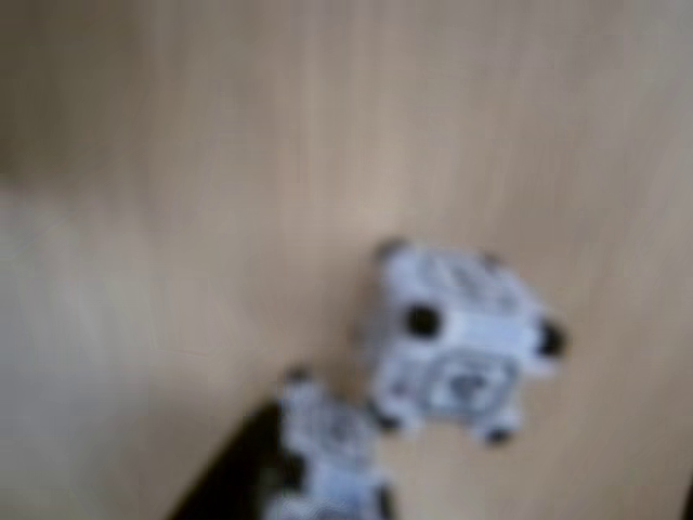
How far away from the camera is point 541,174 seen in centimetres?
12.3

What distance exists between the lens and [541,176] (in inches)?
4.86

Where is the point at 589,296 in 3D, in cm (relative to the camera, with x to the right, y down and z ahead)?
(13.9, 2.0, 14.7)

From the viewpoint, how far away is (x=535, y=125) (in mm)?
115

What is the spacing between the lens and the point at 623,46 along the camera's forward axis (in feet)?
0.339

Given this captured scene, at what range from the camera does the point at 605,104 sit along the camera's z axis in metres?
0.111

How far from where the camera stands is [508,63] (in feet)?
0.352

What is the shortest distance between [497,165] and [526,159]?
0.013 m

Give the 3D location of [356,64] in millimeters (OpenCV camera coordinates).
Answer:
(7, -80, 109)

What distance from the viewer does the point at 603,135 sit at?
11.6cm

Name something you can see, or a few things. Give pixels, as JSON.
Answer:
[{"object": "lone cube", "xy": [460, 341]}]

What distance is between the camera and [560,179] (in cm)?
12.4
